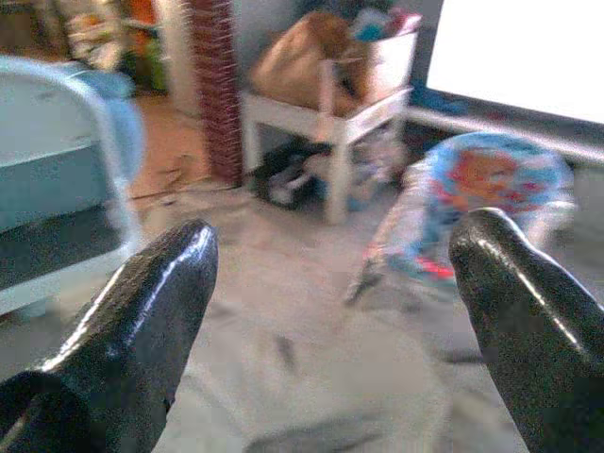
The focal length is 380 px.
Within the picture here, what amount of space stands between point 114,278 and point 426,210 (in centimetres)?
112.2

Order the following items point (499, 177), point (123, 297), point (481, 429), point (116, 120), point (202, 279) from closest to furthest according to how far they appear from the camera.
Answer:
point (123, 297), point (202, 279), point (116, 120), point (481, 429), point (499, 177)

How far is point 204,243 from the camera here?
92mm

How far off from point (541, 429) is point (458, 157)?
1.249 meters

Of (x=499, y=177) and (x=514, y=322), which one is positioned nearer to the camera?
(x=514, y=322)

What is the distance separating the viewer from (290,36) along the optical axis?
1135 mm

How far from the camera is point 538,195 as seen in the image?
1052 mm

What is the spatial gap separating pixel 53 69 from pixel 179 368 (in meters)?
0.577

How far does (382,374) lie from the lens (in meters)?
0.930

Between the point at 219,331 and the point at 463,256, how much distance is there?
1010 mm

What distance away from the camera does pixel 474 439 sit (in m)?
0.826

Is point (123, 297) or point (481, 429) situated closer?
point (123, 297)

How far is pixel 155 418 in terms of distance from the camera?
6.9 centimetres

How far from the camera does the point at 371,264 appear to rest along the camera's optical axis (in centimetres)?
101.9

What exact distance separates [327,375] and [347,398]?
72mm

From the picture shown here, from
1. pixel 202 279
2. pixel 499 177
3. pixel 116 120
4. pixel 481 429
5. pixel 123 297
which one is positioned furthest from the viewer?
pixel 499 177

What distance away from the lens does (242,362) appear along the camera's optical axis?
3.139 feet

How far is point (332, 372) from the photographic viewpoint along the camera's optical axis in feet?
3.068

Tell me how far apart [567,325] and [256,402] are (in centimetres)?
92.4

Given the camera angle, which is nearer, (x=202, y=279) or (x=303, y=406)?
(x=202, y=279)

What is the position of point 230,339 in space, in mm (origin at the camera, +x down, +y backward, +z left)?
(304, -1010, 186)

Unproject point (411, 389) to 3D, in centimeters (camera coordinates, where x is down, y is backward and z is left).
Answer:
(39.1, -90.2, -26.3)

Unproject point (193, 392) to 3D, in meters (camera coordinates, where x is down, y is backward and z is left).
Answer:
(0.397, -0.902, 0.254)
